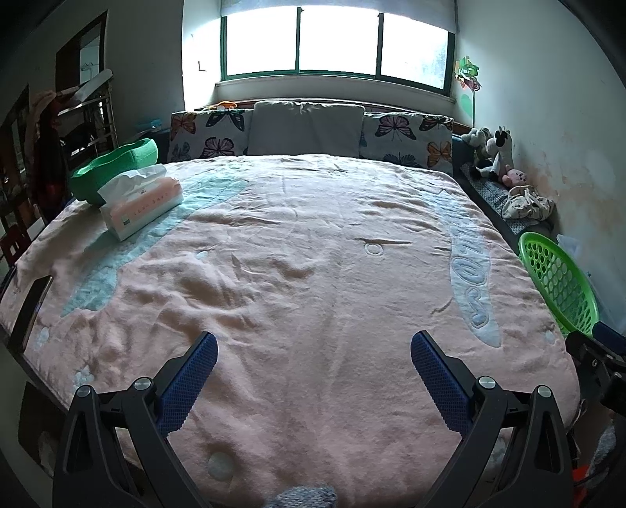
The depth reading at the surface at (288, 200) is 16.0 in.
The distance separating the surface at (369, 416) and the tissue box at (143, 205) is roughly 17.6 in.
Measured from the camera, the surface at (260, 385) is 6.8 in away.
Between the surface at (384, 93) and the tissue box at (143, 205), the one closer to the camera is the tissue box at (143, 205).
